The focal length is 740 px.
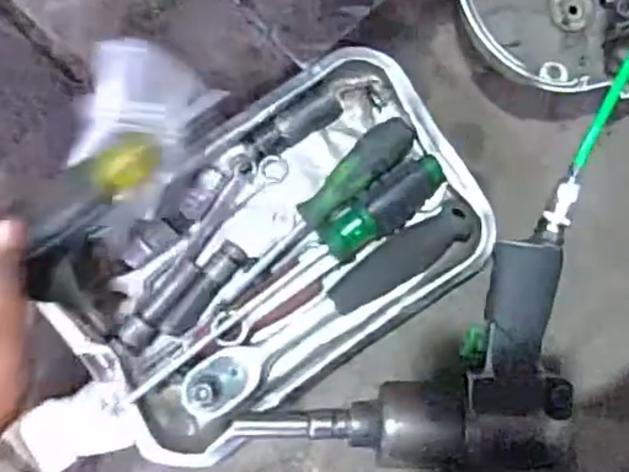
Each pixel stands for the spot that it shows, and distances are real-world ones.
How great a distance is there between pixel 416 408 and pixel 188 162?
0.807 ft

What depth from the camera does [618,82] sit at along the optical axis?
20.03 inches

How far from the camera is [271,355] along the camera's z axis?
0.586 metres

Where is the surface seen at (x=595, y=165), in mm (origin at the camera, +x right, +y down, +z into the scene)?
(241, -60, 598)

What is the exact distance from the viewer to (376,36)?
582 mm

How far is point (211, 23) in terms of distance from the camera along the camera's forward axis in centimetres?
59.8

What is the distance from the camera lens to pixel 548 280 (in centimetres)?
55.5

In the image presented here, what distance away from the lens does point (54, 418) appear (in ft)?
1.942

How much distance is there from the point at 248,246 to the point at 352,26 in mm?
191

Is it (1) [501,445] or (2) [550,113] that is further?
(2) [550,113]

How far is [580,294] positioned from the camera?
2.001 feet

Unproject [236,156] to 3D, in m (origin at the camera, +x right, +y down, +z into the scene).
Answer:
(-0.055, -0.062, 0.584)

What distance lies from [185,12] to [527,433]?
415 mm

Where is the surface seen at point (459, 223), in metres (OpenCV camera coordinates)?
(0.117, -0.010, 0.580)

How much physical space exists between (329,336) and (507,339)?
0.137 meters

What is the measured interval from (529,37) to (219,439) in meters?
0.389

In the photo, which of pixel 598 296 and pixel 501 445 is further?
pixel 598 296

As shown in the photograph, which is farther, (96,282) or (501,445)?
(96,282)

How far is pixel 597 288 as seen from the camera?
60.7 cm

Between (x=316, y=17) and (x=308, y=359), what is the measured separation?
26.4 centimetres

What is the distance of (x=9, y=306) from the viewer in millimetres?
443
